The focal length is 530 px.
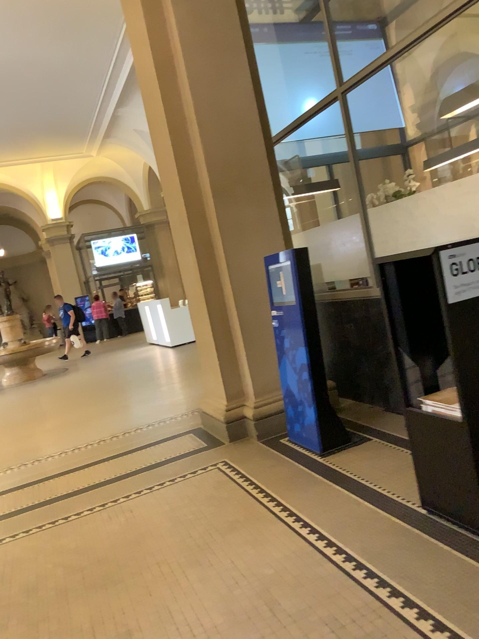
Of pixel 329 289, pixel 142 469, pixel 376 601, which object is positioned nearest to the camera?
pixel 376 601

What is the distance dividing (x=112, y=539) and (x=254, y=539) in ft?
2.84

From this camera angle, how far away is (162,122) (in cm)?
438

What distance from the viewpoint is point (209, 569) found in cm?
243

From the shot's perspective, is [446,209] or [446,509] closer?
[446,509]

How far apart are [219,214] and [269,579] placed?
275 cm

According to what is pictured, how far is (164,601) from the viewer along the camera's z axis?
2.26 m

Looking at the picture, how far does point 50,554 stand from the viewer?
9.69ft

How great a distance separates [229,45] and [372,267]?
209 cm

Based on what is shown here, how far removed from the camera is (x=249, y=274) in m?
4.30

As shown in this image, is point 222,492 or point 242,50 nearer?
point 222,492

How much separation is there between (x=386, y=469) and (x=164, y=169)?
2886 mm

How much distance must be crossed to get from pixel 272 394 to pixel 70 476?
1.75m

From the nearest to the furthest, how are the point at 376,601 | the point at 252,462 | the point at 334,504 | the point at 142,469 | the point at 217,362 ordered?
the point at 376,601, the point at 334,504, the point at 252,462, the point at 142,469, the point at 217,362

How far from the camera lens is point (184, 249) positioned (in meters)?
4.44

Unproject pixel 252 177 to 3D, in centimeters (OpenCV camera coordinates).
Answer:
(9, -114, 430)

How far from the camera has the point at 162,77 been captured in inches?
169

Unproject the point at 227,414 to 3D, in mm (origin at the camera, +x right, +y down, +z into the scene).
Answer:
(-112, 807, 4410)

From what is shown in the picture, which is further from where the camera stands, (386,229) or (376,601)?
(386,229)

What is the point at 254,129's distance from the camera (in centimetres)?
431

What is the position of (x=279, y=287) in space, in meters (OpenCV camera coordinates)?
(0.27, -0.21, 3.66)

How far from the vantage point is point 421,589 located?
6.56 ft

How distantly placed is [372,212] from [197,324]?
169cm
